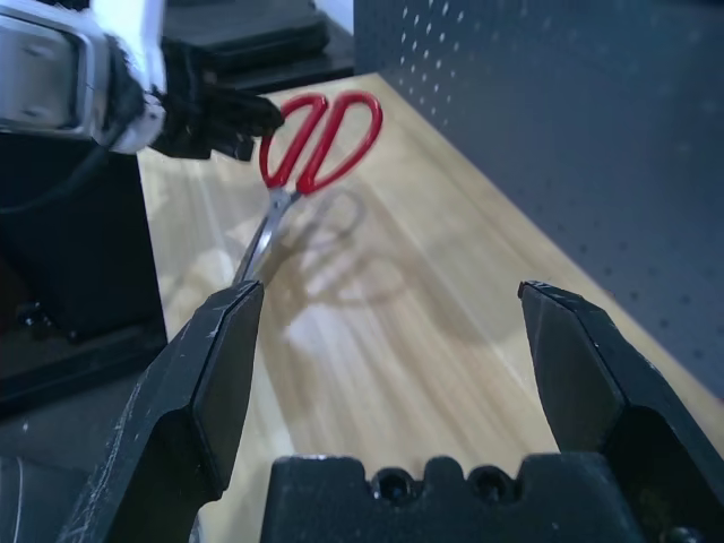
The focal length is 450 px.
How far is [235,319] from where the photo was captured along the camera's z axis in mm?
106

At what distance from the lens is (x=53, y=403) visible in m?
0.857

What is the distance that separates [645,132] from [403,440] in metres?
0.216

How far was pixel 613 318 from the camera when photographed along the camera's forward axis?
0.293 meters

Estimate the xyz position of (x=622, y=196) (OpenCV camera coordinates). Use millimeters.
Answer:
(162, -45, 272)

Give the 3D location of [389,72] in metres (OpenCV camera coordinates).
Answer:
(0.036, -0.224, 0.509)

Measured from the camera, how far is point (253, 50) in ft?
2.517

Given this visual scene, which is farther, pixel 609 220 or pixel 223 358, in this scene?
pixel 609 220

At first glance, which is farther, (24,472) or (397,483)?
(24,472)

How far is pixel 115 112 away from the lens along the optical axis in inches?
8.69

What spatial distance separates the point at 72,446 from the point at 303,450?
786 mm

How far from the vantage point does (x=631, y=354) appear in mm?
85

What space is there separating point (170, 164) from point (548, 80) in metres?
0.327

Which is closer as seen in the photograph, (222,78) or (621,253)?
(621,253)

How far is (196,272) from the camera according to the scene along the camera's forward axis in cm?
32.3

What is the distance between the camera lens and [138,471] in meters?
0.071

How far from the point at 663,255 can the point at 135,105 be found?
11.84 inches

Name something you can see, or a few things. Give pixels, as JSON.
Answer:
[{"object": "scissors", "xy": [304, 132]}]
